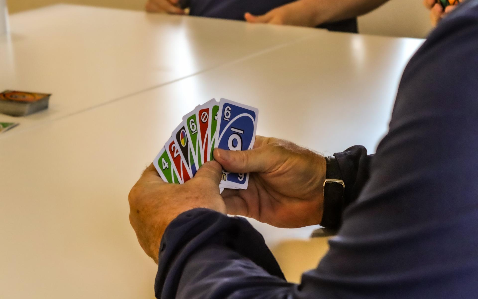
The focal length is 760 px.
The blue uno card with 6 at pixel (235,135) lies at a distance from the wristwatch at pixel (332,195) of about eleven centimetres.
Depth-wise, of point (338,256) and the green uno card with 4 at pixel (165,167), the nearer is point (338,256).
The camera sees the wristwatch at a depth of seventy-seven centimetres.
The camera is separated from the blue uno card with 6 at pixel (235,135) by seventy-seven centimetres.
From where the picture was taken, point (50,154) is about eighty-seven centimetres away.
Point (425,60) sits fifty-two centimetres from the camera.
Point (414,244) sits fifty centimetres from the camera.
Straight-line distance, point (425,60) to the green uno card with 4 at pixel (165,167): twenty-nine centimetres.
